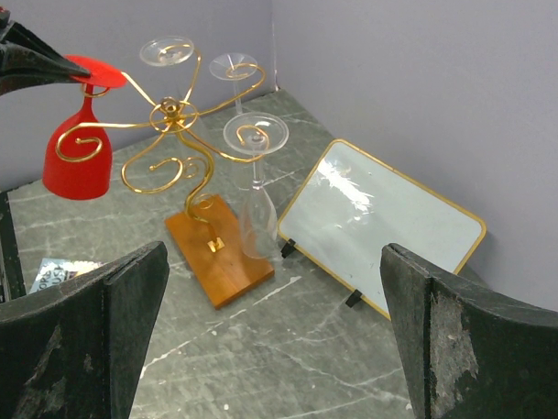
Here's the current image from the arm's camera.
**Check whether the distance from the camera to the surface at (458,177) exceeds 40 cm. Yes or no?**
yes

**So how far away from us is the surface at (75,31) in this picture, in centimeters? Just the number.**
67.7

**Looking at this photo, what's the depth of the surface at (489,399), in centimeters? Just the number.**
7.4

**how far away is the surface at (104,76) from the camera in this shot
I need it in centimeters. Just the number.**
42.7

